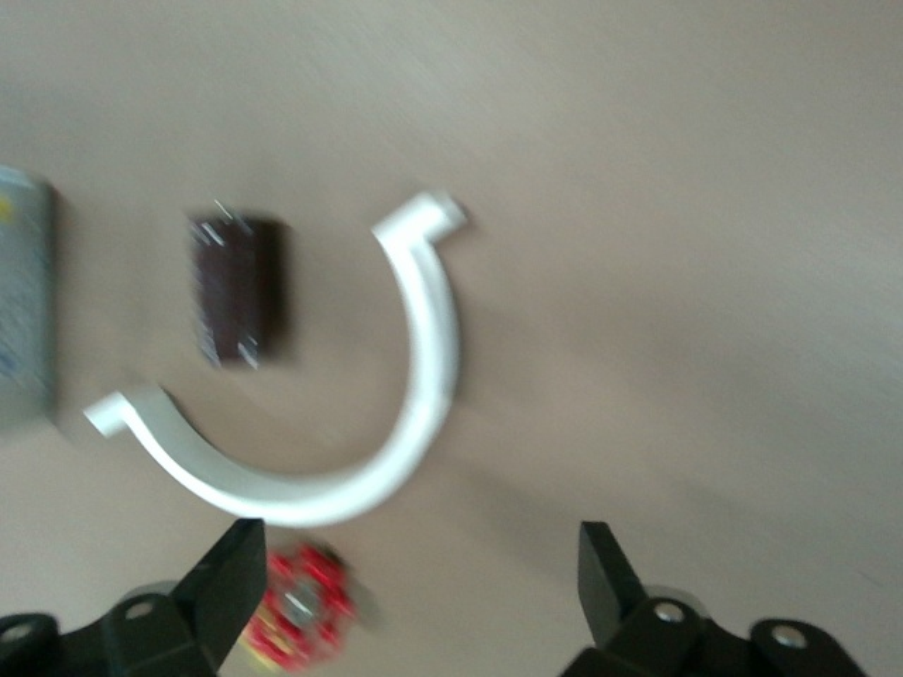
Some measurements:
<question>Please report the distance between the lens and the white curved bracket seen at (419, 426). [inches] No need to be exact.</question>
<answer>8</answer>
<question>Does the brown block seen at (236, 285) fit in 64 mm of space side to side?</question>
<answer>yes</answer>
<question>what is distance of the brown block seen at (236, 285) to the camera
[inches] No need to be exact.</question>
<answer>9</answer>
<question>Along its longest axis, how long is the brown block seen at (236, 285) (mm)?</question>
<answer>60</answer>
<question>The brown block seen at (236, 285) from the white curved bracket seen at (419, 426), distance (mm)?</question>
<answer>93</answer>
